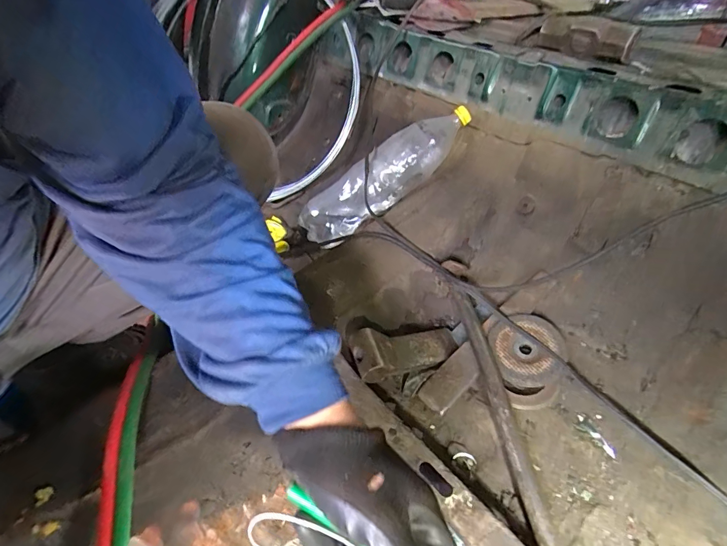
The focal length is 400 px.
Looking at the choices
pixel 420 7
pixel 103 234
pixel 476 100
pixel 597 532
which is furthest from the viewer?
pixel 420 7

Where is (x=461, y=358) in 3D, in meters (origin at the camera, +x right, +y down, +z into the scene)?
(0.132, 0.116, 0.544)

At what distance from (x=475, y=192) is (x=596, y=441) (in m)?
0.391

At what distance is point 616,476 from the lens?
1.447ft

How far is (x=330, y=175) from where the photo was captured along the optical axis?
90.7 cm

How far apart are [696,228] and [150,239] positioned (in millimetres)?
592

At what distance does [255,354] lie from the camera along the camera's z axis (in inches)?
11.32

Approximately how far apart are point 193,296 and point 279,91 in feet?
2.586

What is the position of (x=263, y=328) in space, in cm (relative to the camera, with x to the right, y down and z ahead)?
(-7.3, 4.0, 29.1)

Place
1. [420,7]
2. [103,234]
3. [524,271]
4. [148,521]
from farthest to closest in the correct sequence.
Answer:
[420,7] > [524,271] > [148,521] > [103,234]

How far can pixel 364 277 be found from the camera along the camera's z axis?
59.3cm

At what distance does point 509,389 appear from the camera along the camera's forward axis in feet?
1.667

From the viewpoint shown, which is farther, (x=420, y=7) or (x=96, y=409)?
(x=420, y=7)

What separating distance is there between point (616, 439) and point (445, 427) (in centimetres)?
19.4

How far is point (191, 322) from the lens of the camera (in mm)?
303

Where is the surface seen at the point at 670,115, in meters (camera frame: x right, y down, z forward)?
(0.372, -0.190, 0.486)

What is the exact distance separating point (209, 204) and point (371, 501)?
0.235m

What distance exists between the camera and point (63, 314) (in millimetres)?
413

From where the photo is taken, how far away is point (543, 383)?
0.499m

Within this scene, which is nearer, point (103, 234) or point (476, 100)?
point (103, 234)

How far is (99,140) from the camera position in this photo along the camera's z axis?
0.263m

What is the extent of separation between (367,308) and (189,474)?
29.3 centimetres

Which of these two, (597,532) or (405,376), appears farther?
(405,376)
